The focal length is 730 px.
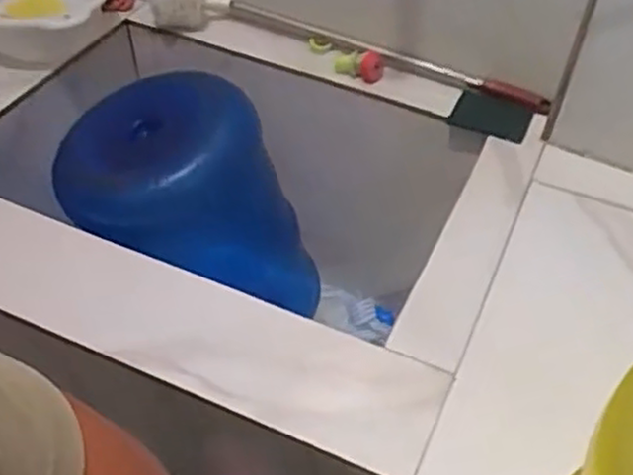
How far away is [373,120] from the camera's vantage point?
103.7 centimetres

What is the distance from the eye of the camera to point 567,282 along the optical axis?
78.8 centimetres

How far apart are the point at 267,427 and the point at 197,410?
2.84 inches

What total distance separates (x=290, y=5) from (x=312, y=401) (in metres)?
0.67

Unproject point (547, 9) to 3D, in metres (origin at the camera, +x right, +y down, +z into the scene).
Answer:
(0.320, -0.315, 1.024)

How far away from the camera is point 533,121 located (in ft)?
3.20

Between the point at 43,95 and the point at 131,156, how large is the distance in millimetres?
237

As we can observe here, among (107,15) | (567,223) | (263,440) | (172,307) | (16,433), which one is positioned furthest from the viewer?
(107,15)

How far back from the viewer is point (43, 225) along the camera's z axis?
0.81m

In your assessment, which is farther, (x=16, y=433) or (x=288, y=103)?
(x=288, y=103)

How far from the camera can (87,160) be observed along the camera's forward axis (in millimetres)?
885

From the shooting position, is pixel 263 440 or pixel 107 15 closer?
pixel 263 440

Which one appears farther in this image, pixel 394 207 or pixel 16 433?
pixel 394 207

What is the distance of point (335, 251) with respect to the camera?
1.24 meters

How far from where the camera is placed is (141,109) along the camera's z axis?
90.4cm

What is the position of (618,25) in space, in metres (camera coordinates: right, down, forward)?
(0.340, -0.238, 0.831)

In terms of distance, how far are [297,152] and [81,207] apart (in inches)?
15.60

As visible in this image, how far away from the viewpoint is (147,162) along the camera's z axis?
2.765 feet

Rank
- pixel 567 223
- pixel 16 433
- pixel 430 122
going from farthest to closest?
pixel 430 122
pixel 567 223
pixel 16 433

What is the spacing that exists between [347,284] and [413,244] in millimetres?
150

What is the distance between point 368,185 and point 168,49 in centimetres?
37.0

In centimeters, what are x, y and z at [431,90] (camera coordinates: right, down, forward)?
(16.1, -20.6, 103.4)

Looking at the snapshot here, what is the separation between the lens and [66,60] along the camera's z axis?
1033 mm
